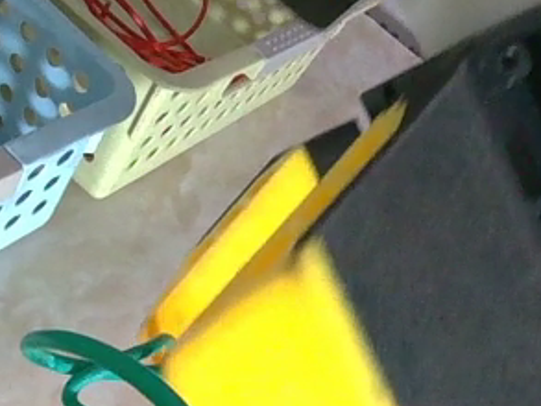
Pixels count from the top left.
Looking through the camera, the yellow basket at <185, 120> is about 34.1 centimetres away.
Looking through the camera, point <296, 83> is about 48.2 centimetres away.
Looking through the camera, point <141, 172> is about 34.7 centimetres away.
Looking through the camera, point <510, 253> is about 11.2 centimetres away.
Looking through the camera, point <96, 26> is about 27.5 centimetres away.
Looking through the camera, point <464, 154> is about 11.2 centimetres away.
